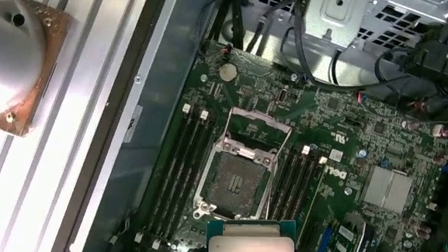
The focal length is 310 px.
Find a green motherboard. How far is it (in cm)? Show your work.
Position in the image: (332, 162)
Edge pixels: (157, 159), (421, 243)
Apparent size = √((421 - 157)² + (243 - 159)²) = 277 px
Actual size ≈ 30.9 cm
Distance = focal length × actual size / apparent size = 310 × 30.9 / 277 = 34.6 cm
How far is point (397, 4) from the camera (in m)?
0.269
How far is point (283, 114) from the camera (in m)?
0.346
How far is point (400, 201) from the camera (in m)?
0.332
